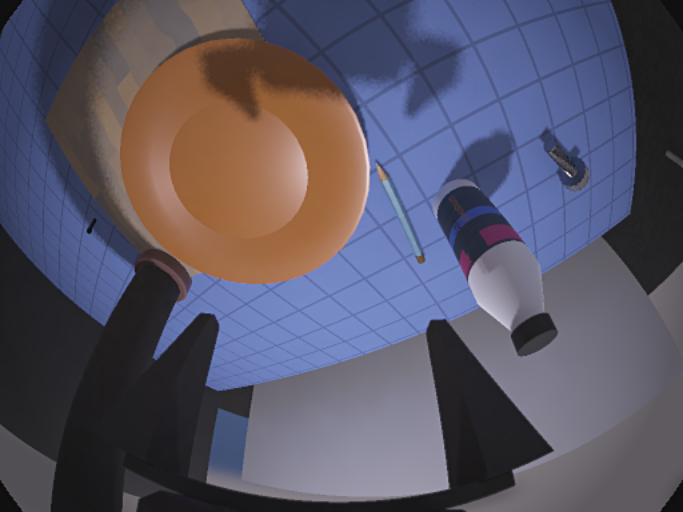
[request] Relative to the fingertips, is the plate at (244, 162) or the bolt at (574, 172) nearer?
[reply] The plate
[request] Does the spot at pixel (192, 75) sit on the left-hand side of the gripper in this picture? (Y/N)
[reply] Y
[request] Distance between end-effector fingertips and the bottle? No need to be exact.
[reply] 117 millimeters
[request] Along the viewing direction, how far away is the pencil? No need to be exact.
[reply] 239 millimeters
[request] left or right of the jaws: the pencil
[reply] Right
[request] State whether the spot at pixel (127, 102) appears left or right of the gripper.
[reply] Left
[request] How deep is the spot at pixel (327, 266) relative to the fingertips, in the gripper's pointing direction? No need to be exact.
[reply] 165 millimeters
